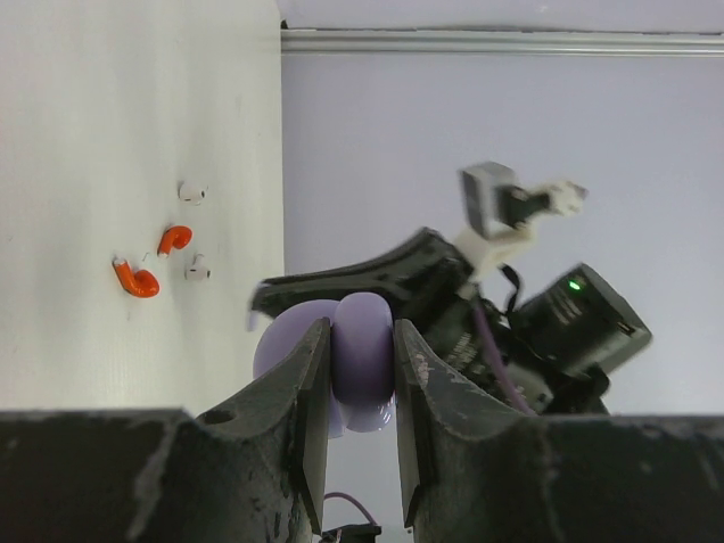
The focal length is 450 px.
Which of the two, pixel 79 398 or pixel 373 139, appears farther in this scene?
pixel 373 139

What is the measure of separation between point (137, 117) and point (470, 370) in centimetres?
24.5

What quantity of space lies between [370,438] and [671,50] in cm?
91.1

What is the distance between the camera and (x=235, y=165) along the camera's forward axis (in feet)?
1.477

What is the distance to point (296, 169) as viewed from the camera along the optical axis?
0.807 metres

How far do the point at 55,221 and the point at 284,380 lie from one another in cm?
14.4

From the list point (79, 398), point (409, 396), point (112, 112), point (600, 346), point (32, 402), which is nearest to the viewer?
point (409, 396)

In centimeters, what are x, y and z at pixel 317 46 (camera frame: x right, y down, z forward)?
(-8.0, -40.0, 78.3)

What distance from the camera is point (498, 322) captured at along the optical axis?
0.934ft

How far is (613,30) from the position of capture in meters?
0.779

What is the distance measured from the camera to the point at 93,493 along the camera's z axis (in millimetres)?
31

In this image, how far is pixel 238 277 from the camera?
46.1 cm

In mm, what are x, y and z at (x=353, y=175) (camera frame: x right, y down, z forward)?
(-15, -174, 810)

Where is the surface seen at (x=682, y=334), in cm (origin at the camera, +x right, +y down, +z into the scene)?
(62.3, 12.2, 84.4)

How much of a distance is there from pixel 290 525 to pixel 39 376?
0.147m

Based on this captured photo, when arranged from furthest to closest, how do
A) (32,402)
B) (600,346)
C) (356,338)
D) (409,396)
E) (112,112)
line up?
(600,346)
(112,112)
(32,402)
(356,338)
(409,396)

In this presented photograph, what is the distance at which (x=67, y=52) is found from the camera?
0.187 meters

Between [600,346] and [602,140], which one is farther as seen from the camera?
[602,140]

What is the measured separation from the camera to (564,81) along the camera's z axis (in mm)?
806

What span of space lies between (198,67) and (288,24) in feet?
1.647

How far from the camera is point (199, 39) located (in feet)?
1.143

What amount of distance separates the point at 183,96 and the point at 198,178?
0.061 meters

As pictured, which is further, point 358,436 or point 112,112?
point 358,436
